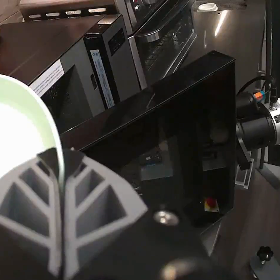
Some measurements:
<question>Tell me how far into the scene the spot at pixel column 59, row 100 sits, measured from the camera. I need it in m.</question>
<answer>about 0.541 m</answer>
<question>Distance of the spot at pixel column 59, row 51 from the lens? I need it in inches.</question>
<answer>about 17.7 in</answer>
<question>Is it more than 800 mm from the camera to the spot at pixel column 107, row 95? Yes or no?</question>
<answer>no</answer>
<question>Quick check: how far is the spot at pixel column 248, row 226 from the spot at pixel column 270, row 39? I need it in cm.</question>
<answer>about 82.0 cm</answer>
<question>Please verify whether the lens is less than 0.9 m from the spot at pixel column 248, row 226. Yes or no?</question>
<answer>no</answer>
